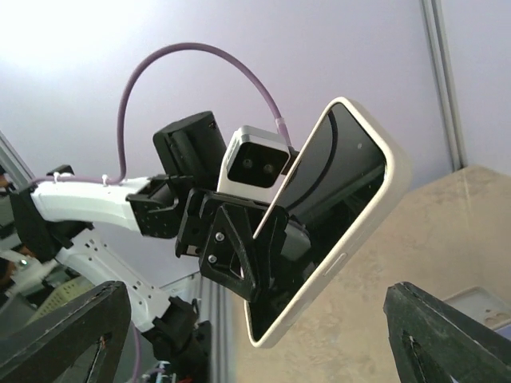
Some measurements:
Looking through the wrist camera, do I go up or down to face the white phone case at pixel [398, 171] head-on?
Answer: up
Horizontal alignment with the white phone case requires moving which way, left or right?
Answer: right
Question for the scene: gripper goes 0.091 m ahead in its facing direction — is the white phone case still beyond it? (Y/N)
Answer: N
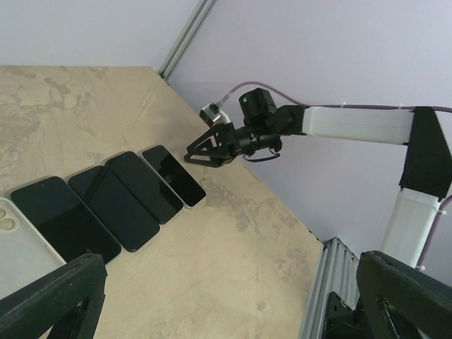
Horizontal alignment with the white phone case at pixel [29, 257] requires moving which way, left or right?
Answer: left
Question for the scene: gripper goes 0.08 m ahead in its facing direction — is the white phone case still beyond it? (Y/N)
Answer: Y
